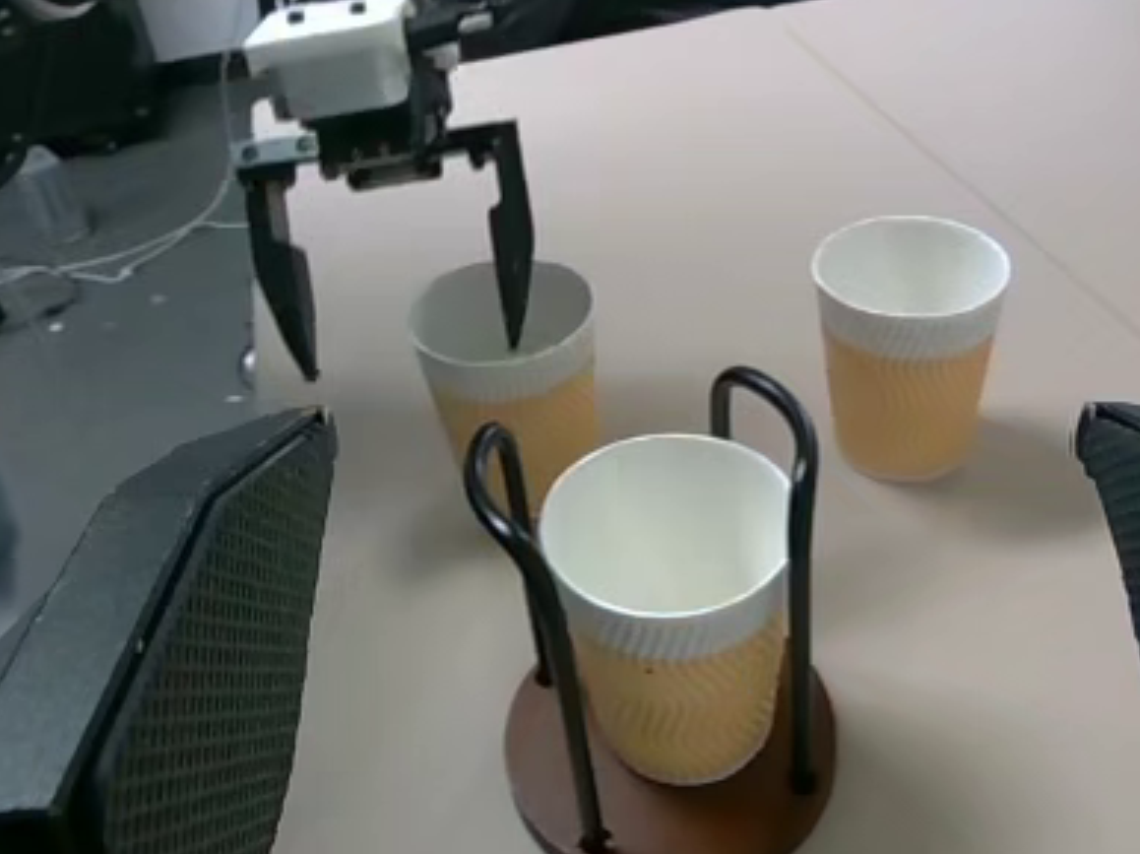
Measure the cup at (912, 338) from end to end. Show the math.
True size ≈ 10.1 cm
Edges: (912, 220), (912, 480)
Size in pixels = 480 − 220 = 260 px
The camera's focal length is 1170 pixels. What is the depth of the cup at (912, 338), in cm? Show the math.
Distance = focal length × true size / size in pixels = 1170 × 10.1 / 260 = 45.5 cm
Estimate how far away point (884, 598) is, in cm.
40.9
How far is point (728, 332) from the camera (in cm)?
54.8
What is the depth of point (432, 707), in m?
0.391
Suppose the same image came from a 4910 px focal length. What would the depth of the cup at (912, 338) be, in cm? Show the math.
Distance = focal length × true size / size in pixels = 4910 × 10.1 / 260 = 190.7 cm
